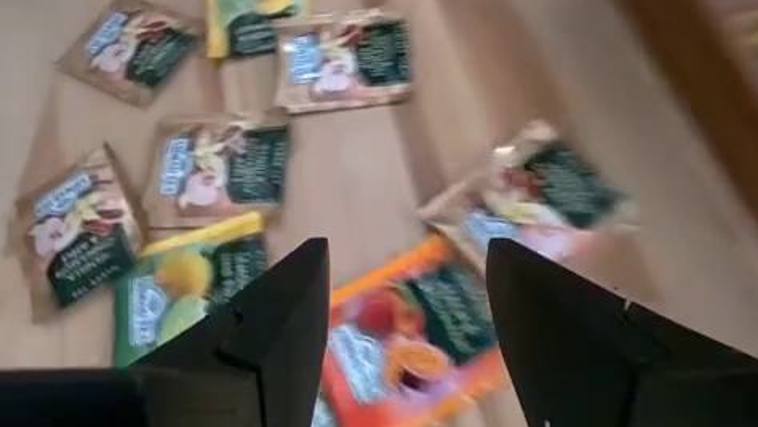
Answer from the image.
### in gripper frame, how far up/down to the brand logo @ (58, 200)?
0.055 meters down

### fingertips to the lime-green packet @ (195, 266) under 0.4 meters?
yes

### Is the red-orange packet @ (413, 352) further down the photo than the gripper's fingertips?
yes

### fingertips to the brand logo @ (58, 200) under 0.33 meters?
yes

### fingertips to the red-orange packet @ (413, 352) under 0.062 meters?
no

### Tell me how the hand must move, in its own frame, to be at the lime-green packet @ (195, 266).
0.091 meters to the left, 0.072 meters down, 0.114 meters forward

